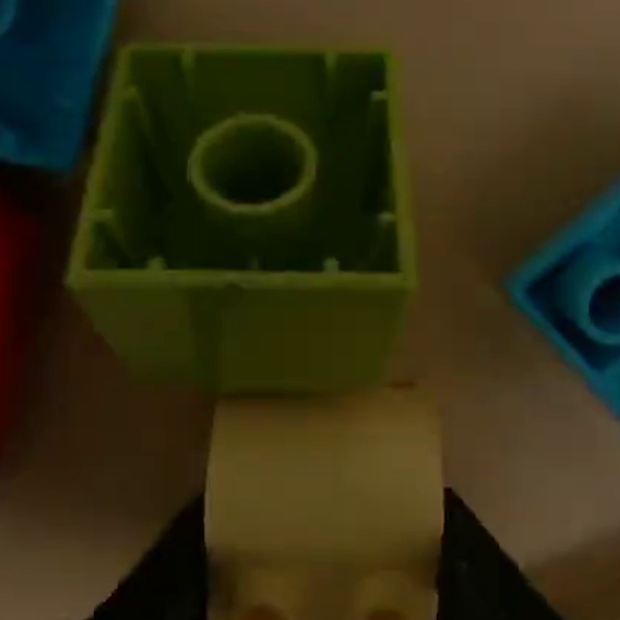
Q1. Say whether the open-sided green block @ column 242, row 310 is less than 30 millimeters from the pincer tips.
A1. No.

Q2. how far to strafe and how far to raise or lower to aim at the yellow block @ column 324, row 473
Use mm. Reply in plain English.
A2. Along its own axes, the gripper should go toward the yellow block @ column 324, row 473 by 0 millimeters left and 22 millimeters up.

